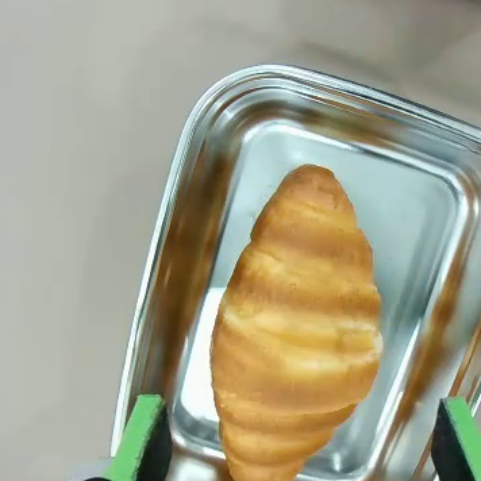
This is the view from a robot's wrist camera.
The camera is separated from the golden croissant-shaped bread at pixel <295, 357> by 177 millimeters.
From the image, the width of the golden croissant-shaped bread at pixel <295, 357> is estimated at 65 millimeters.
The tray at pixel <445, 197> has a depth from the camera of 208 millimeters.
